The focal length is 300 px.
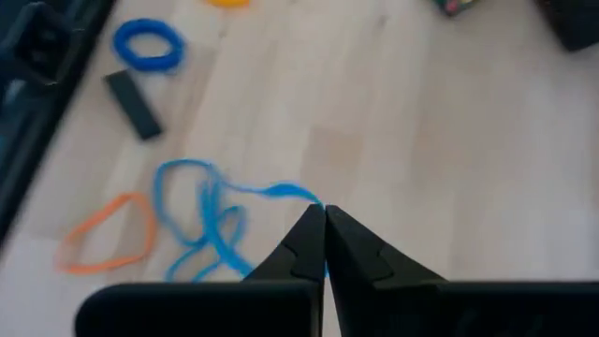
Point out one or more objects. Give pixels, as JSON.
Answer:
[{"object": "blue rubber band", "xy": [202, 220]}]

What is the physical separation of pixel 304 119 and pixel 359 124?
50 millimetres

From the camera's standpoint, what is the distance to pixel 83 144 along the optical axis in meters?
0.23

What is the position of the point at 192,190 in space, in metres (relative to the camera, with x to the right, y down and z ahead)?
(-0.082, 0.018, 0.236)

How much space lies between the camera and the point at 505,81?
0.30 metres

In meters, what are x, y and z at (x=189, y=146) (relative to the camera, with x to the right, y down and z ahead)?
(-0.087, -0.016, 0.243)

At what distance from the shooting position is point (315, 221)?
89 mm

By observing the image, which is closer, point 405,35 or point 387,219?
point 387,219

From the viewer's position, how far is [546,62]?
319 millimetres

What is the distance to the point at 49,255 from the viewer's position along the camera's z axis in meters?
0.21

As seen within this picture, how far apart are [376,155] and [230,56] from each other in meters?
0.15

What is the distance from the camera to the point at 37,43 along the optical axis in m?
0.20

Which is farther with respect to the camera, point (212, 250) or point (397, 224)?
point (397, 224)

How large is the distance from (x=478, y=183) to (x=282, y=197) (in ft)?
0.59

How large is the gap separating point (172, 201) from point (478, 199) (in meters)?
0.26

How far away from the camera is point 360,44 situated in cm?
28.7

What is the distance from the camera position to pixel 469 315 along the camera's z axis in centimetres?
3.5

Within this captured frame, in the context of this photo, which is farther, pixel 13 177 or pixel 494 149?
pixel 494 149
